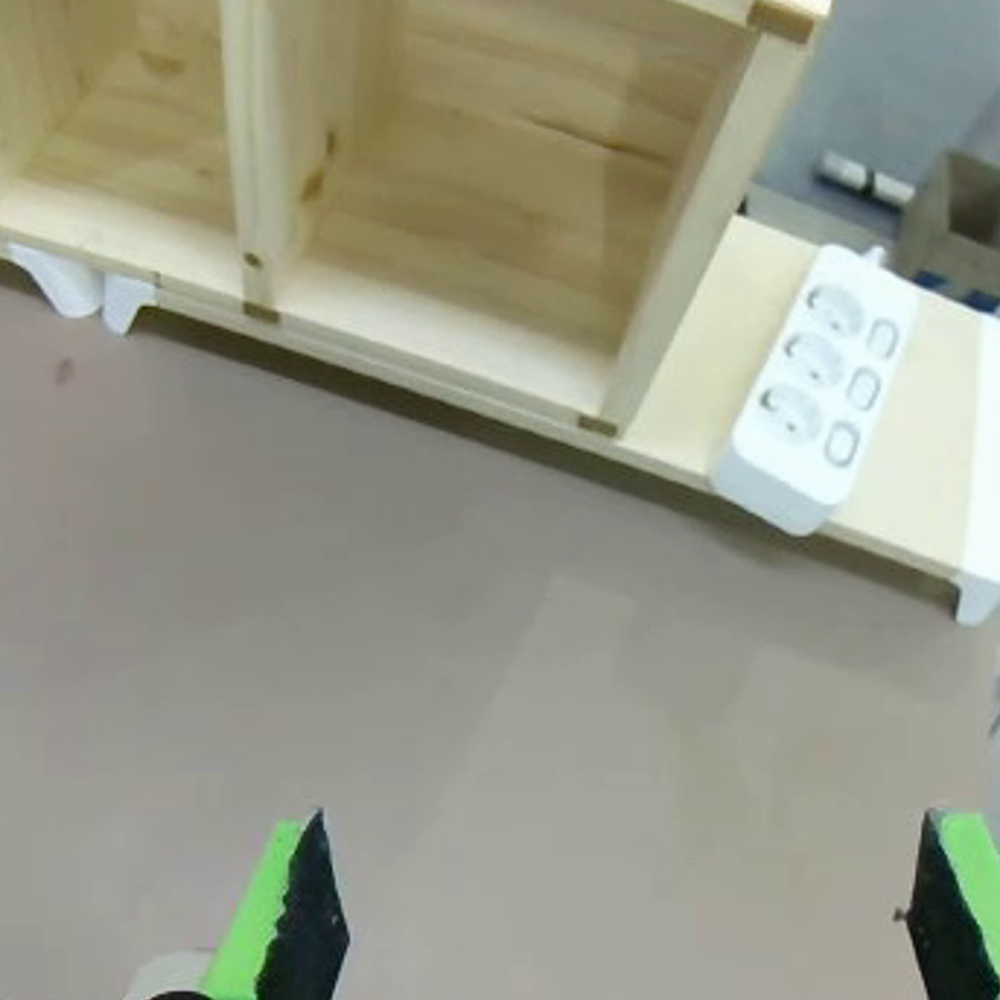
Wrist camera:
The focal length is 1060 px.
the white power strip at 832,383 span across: 0.067 m.
